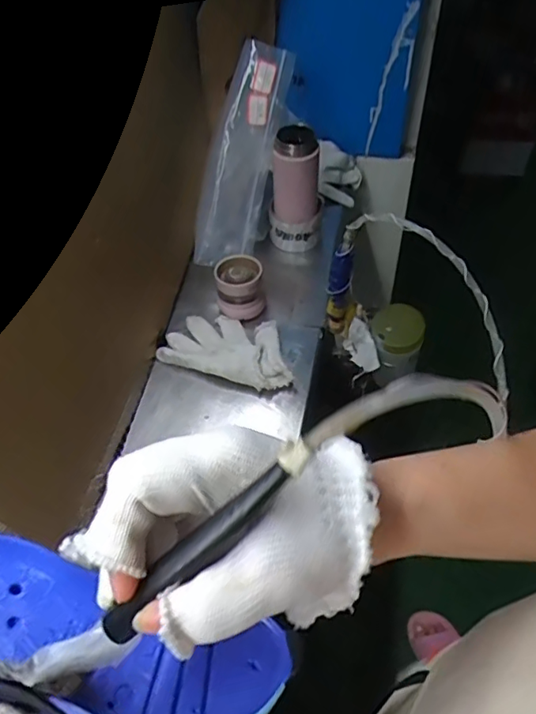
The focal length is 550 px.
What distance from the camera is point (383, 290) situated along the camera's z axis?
50.35 inches

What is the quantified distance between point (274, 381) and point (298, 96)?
1.741 feet

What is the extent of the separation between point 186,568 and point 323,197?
81.9 cm

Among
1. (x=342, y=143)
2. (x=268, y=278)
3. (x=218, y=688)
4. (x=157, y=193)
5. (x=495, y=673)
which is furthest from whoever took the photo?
(x=342, y=143)

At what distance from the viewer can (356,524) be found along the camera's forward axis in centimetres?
21.9

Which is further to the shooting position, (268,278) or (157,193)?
(268,278)

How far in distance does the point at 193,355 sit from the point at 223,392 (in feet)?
0.22

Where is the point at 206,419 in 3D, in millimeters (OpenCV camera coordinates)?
(-76, 78, 691)

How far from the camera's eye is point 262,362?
735mm

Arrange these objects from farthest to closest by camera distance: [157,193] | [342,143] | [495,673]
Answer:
1. [342,143]
2. [157,193]
3. [495,673]

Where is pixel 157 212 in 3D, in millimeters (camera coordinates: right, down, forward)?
(-156, -204, 784)

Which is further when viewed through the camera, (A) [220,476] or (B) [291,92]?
(B) [291,92]

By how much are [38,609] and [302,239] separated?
69.1 centimetres

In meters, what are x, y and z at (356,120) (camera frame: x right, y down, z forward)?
(0.155, -0.413, 0.968)

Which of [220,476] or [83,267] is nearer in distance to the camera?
[220,476]

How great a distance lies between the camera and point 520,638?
0.25 metres

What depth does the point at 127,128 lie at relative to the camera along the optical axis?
2.386 ft

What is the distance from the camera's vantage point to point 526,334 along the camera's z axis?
138.2cm

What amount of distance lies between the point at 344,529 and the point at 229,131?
2.147 ft

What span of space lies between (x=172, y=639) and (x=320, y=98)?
939mm

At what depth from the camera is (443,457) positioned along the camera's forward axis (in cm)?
27.1

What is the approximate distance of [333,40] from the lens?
2.932 ft

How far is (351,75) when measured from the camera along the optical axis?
2.996 feet
